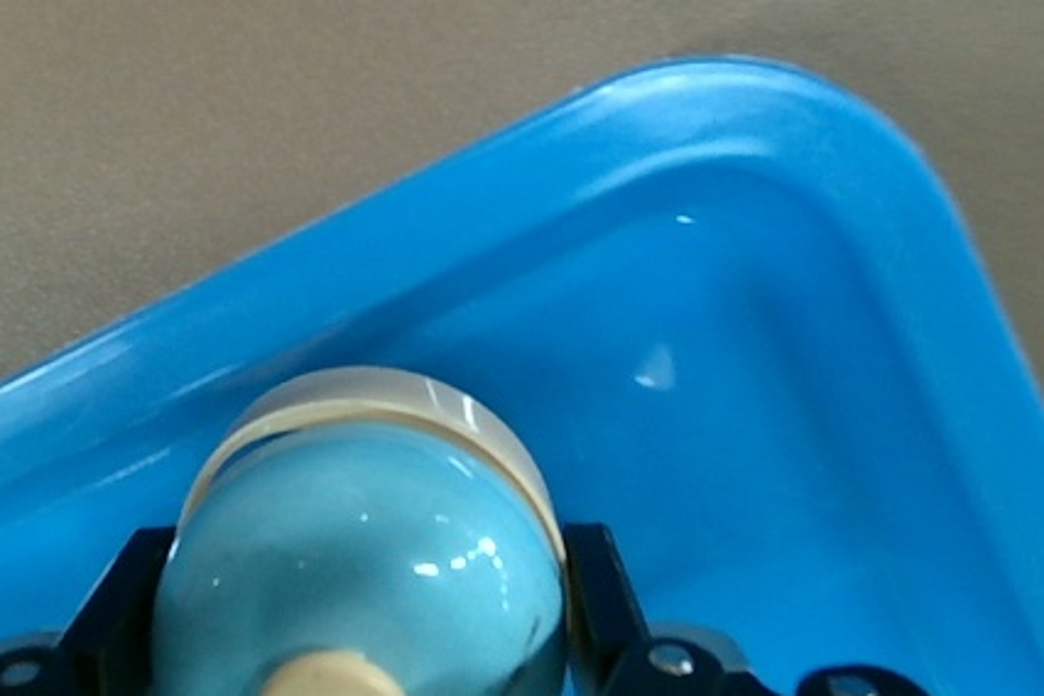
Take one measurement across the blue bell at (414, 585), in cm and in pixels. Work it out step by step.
Physical span ~ 5.5 cm
Endpoints: (160, 585), (567, 585)
Span in pixels = 567 - 160 = 407 px
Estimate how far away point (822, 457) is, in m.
0.163
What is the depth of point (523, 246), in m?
0.139
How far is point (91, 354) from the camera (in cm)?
13.6
